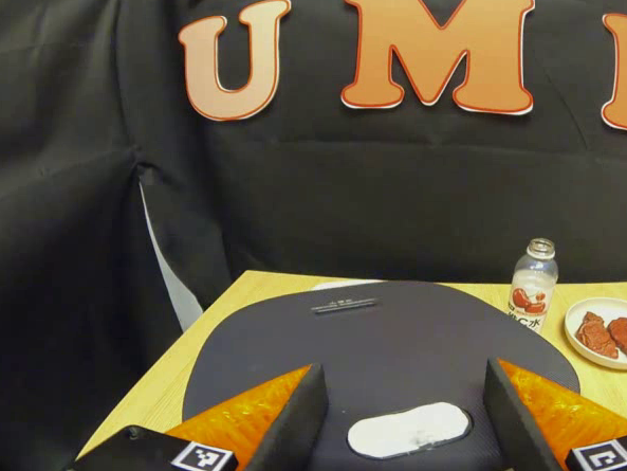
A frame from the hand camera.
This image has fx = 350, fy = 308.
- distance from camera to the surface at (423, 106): 22.5 in
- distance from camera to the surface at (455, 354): 7.0 in
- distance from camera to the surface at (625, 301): 16.6 in
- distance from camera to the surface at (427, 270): 28.4 in
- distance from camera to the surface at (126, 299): 34.7 in
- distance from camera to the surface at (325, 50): 23.1 in
